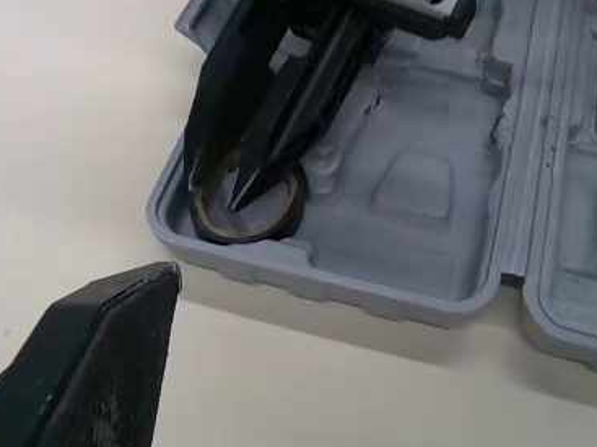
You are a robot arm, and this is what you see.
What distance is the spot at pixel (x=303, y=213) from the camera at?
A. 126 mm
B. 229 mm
B
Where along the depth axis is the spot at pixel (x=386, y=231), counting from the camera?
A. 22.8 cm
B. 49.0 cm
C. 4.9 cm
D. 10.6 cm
A
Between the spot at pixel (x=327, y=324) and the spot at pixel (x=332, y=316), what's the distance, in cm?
0.3 cm.
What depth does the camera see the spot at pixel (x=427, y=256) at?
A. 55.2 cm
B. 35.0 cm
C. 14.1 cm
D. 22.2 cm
D
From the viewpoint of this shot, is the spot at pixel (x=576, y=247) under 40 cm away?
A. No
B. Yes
B
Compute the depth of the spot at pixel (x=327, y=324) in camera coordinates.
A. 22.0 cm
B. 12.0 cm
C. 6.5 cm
A
